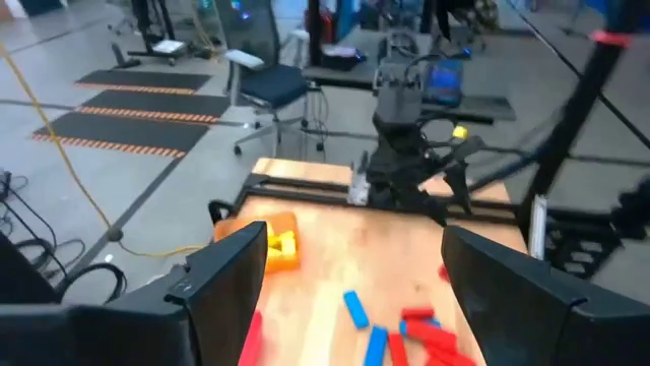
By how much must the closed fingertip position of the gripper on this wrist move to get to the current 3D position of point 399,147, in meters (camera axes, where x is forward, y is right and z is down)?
(0.423, 0.106, -0.081)

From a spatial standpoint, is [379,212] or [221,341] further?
[379,212]

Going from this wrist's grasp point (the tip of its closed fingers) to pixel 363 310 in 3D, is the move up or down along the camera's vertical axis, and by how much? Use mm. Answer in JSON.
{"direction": "down", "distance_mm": 222}

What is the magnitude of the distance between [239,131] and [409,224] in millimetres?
2169

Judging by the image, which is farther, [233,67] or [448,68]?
[233,67]

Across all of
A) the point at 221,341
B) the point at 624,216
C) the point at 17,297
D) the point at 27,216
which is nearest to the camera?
the point at 221,341

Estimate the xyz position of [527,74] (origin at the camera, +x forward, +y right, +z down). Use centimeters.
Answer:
(356.6, 218.5, -121.8)

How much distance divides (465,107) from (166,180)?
6.280ft

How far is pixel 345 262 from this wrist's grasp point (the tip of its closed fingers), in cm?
65.7

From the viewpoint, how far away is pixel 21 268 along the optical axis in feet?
4.510

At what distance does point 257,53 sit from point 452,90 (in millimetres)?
1467

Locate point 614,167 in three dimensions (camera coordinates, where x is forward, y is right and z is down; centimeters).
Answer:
(248.3, 219.0, -14.5)

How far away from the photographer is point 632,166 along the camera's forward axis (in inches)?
98.68

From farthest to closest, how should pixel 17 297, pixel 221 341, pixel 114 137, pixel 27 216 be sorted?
pixel 114 137, pixel 27 216, pixel 17 297, pixel 221 341

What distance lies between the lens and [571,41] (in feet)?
13.201

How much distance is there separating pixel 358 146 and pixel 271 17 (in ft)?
3.638

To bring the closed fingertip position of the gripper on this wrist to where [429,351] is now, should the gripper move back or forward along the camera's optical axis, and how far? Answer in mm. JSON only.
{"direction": "forward", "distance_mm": 476}

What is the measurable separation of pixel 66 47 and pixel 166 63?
1.539 m

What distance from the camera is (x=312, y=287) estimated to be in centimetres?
69.7

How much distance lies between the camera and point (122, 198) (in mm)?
2085

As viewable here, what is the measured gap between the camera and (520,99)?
3.100 m

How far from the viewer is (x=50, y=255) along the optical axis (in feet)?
5.598

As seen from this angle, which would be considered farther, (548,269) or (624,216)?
(624,216)

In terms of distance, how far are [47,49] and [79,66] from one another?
881 mm

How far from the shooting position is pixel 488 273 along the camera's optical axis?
0.274ft

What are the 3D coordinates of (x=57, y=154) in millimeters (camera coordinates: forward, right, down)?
(2448, -2028, -242)

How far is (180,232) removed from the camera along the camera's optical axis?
1.875 m
